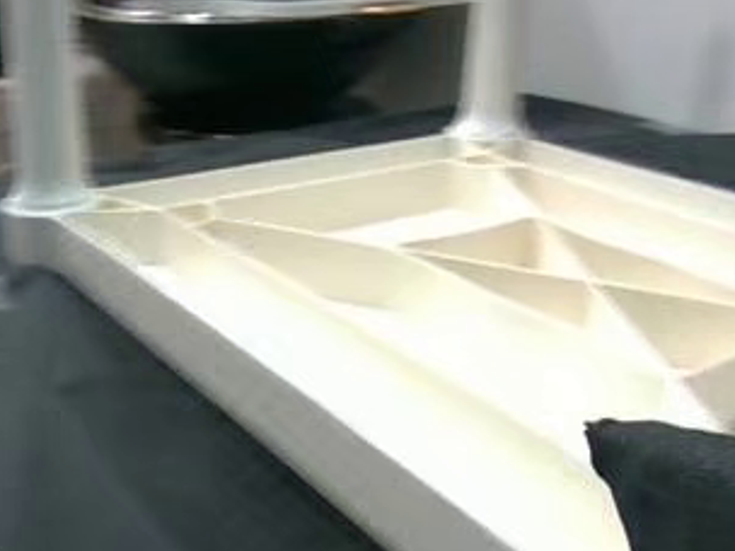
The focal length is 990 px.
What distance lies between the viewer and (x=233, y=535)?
1.094 ft

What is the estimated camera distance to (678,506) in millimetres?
93

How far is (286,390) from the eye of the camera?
1.221 feet

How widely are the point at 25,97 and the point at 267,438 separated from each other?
270 mm

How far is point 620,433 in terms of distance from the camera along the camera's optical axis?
105mm

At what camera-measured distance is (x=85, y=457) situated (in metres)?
0.371

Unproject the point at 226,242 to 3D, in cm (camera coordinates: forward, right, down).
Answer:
(53.7, -7.6, -1.7)

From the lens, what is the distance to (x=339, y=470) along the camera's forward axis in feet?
1.142

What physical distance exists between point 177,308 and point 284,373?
0.282ft

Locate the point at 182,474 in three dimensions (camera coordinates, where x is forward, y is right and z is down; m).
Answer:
(0.366, -0.069, 0.076)

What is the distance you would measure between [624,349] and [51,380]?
0.250 metres

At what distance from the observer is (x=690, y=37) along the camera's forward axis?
966 mm

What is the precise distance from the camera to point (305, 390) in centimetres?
36.6

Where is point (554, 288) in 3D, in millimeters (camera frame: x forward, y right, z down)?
(477, 86, 8)

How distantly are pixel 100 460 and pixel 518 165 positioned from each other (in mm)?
400

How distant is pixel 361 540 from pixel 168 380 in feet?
0.442

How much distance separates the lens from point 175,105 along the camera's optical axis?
1.025 metres

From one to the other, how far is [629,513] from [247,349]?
30.2 centimetres
